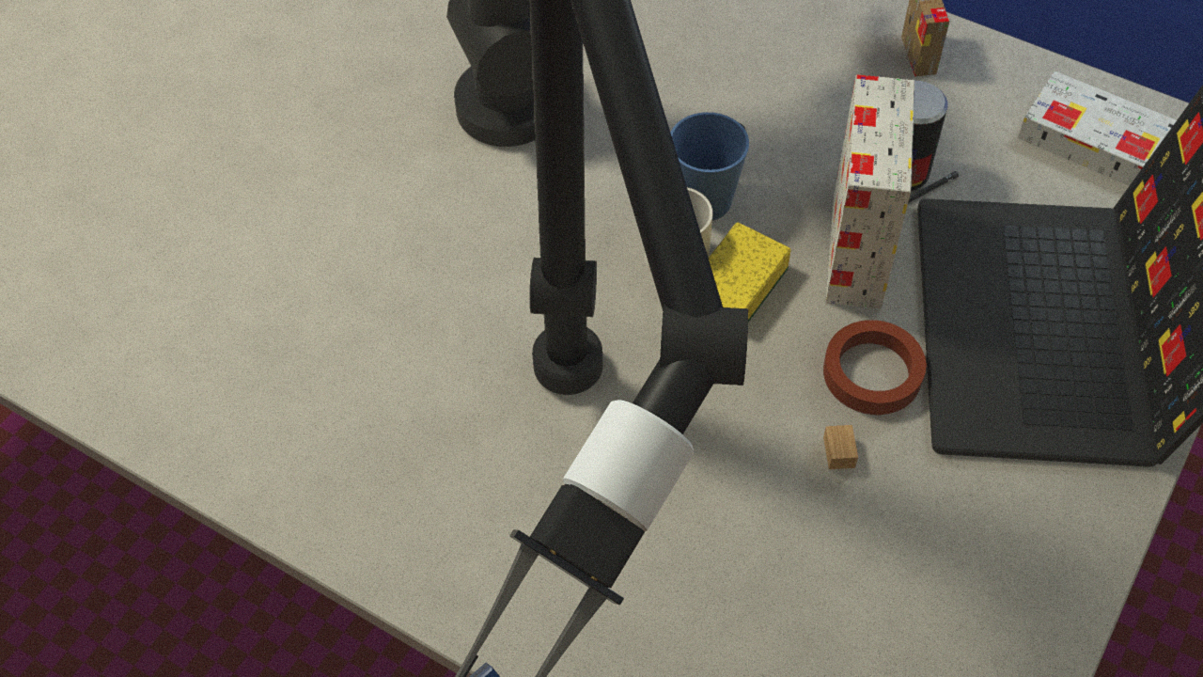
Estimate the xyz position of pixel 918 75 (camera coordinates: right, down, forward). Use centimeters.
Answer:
(39.3, -32.5, 178.2)

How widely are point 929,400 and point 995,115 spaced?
1.408ft

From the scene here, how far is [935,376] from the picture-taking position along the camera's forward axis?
59.74 inches

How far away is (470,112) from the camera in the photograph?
5.613 ft

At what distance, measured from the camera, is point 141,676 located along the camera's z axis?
222.1 cm

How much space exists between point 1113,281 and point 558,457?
643 mm

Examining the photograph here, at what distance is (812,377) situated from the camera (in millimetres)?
1533

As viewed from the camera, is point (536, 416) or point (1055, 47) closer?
point (536, 416)

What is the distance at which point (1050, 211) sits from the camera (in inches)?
64.69

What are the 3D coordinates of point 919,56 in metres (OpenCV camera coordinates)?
(0.388, -0.343, 1.755)

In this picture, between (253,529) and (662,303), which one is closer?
(662,303)

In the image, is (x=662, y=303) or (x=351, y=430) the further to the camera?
(x=351, y=430)

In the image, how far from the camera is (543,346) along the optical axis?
1.52 m

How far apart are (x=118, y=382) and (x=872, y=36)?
3.290 feet

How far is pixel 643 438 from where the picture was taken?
1000mm

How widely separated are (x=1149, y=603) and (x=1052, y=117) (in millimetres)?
951

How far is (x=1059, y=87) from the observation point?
1718 mm
